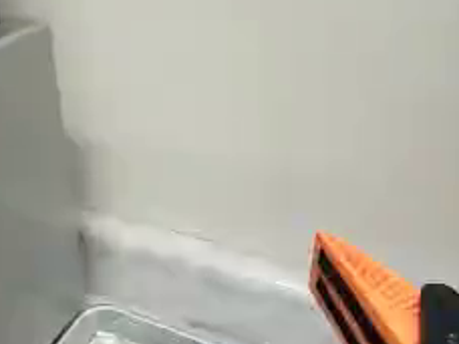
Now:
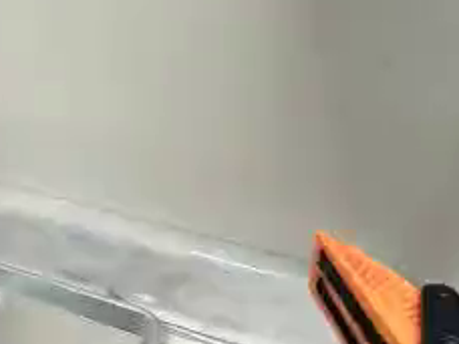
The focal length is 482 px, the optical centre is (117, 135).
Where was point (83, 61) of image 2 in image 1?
[245, 77]
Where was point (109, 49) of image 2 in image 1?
[281, 63]
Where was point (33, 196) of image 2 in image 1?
[161, 232]
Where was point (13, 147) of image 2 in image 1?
[143, 176]
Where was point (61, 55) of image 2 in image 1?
[217, 70]
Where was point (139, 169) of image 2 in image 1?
[301, 208]
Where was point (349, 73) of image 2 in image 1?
out of view
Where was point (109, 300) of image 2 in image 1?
out of view
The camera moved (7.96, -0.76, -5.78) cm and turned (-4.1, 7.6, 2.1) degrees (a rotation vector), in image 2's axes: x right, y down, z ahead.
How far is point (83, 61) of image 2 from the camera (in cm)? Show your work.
In image 1: (245, 77)
Lens distortion: small
Without the rotation = (245, 77) rotated by (4.1, -7.6, -2.1) degrees = (177, 40)
Shift in x = 177 - 83 = 94 px
Pixels from centre = 177 - 117 = 60 px
Depth = (focal length × move right - pixels from centre × move ahead) / shift = (482 × 7.96 - 60 × (-5.78)) / 94 = (3836.72 - (-346.8)) / 94 = 4183.52 / 94 = 44.5 cm
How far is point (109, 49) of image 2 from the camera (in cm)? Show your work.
In image 1: (281, 63)
Lens distortion: small
Without the rotation = (281, 63) rotated by (4.1, -7.6, -2.1) degrees = (211, 26)
Shift in x = 211 - 109 = 102 px
Pixels from centre = 211 - 117 = 94 px
Depth = (focal length × move right - pixels from centre × move ahead) / shift = (482 × 7.96 - 94 × (-5.78)) / 102 = (3836.72 - (-543.32)) / 102 = 4380.04 / 102 = 42.9 cm
